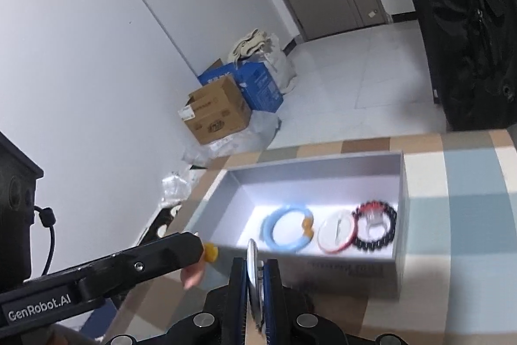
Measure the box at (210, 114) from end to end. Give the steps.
Actual size: about 28.7 cm
Edges: (188, 127), (242, 97)
Size in the image = sqrt((242 - 188)^2 + (127 - 97)^2) = 62 px
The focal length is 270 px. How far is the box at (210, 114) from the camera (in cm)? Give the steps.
Depth = focal length * actual size / size in the image = 270 * 28.7 / 62 = 125.0 cm
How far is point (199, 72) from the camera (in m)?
1.36
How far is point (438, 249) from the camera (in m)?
0.18
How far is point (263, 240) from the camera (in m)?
0.28
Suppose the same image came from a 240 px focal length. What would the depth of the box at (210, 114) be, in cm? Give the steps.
Depth = focal length * actual size / size in the image = 240 * 28.7 / 62 = 111.1 cm
